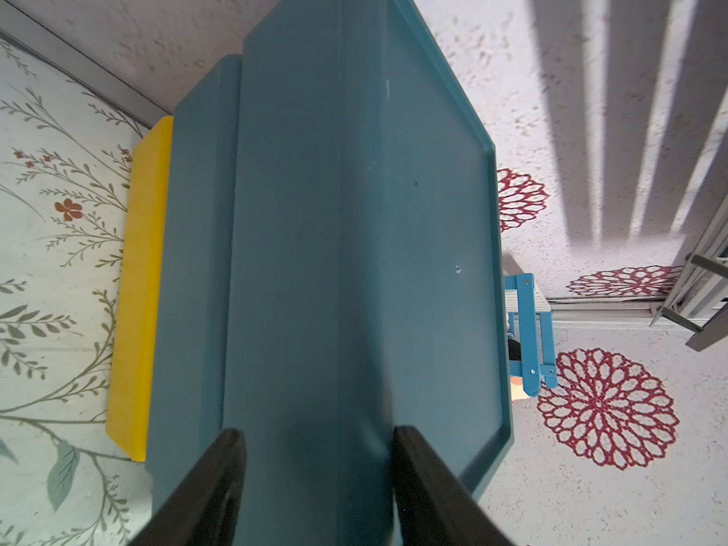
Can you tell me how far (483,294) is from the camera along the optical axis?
210 mm

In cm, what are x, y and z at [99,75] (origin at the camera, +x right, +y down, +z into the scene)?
(-20.4, -14.4, 21.1)

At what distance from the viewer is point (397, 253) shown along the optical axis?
4.69 inches

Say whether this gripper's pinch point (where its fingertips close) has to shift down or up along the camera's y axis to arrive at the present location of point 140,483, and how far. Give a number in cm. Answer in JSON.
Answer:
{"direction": "down", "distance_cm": 9.6}

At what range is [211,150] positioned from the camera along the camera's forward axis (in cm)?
13.9

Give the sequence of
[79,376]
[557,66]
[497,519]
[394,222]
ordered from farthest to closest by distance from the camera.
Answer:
1. [497,519]
2. [557,66]
3. [79,376]
4. [394,222]

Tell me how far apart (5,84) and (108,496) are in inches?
10.35

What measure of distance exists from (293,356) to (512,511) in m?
0.87

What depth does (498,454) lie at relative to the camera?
0.19 m

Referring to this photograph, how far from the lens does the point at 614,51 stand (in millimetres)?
235

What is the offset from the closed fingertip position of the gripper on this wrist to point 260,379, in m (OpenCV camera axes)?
(-0.025, -0.015, 0.009)

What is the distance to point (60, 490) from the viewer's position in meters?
0.17

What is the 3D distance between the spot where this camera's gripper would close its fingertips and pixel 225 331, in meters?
0.06

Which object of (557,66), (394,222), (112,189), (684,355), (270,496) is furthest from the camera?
(684,355)

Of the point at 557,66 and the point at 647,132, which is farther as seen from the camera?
the point at 647,132

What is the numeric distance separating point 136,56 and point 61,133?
0.265 ft

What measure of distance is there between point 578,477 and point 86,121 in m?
0.96

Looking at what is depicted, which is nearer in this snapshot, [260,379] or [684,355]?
[260,379]

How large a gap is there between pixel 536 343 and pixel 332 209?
0.51 meters

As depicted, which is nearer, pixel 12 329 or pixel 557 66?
pixel 12 329

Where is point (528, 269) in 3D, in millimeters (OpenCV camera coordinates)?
(292, -7, 598)

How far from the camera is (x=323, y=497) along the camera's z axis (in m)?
0.08

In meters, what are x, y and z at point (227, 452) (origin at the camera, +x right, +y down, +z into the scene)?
(-0.036, 0.044, 0.077)

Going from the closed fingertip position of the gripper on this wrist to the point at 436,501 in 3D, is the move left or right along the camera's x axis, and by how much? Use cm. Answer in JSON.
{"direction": "right", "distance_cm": 2.7}

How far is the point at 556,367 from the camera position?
77.6 centimetres

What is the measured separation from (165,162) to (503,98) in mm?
264

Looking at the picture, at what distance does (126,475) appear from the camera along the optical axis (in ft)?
0.66
